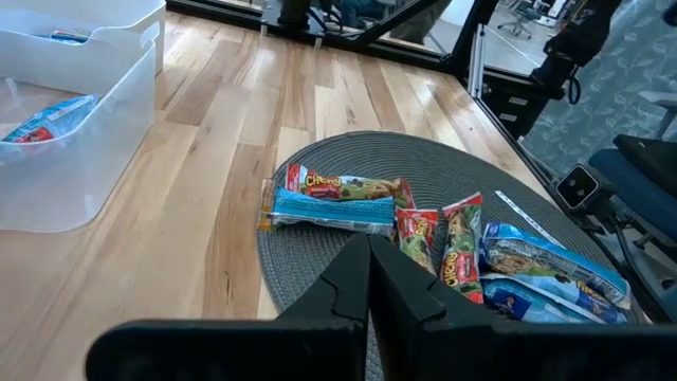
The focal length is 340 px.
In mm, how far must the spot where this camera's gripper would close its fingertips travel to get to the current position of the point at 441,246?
219

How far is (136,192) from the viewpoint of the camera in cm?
28.4

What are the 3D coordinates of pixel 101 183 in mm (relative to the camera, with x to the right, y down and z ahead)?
(-184, -7, 259)

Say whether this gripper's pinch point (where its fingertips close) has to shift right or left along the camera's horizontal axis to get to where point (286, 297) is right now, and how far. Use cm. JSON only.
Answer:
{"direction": "left", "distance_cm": 4.9}

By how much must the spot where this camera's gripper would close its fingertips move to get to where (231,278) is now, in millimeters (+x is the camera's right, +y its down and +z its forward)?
(-89, 42, 135)

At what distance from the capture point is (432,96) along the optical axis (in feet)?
2.053

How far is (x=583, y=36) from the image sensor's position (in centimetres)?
73.7

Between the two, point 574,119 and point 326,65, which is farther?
point 574,119

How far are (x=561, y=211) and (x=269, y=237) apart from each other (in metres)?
0.362

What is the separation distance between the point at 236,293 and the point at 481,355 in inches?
8.73

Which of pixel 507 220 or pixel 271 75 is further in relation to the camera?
pixel 271 75

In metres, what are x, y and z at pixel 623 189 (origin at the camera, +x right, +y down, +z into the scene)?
(1.179, -0.014, 1.418)

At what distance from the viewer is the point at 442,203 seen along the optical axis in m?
0.376

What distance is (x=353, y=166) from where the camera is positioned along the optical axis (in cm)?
38.8

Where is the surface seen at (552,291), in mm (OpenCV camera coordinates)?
(177, 82, 284)

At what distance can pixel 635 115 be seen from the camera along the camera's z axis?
6.216ft

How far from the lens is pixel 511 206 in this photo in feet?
1.323

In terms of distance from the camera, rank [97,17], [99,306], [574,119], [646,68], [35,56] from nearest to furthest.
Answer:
[99,306] < [35,56] < [97,17] < [646,68] < [574,119]

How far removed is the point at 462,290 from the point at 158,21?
0.441m

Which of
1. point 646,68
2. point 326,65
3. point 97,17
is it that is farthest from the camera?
point 646,68

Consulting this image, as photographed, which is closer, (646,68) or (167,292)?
(167,292)

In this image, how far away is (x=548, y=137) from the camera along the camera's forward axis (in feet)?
8.027

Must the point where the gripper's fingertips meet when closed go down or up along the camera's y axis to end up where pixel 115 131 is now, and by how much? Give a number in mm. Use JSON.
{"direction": "up", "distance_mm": 68}

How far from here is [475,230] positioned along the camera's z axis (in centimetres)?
30.7

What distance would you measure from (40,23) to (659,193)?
73.83 inches

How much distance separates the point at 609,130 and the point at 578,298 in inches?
91.03

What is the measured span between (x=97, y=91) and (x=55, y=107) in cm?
8.3
